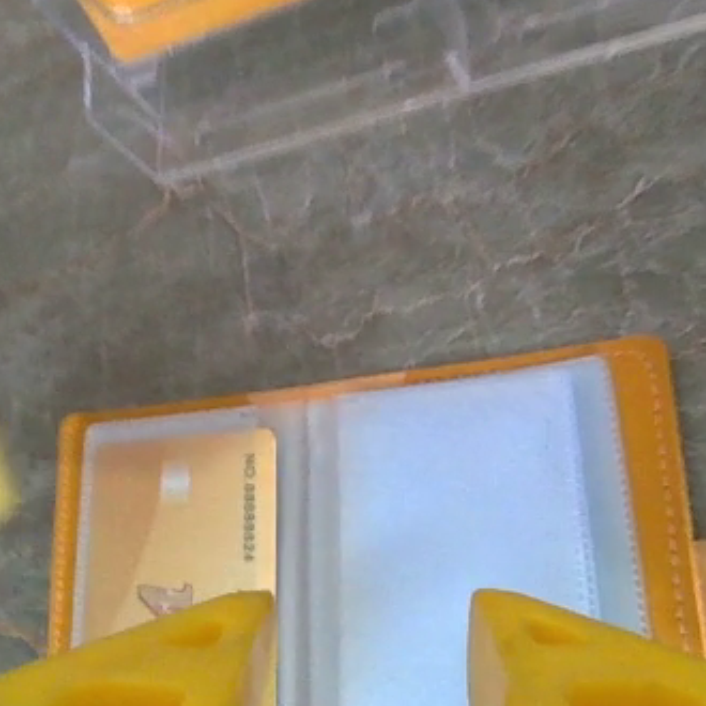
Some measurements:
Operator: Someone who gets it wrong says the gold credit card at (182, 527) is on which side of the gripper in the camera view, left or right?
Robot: right
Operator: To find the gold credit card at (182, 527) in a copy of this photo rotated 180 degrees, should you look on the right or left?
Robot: right
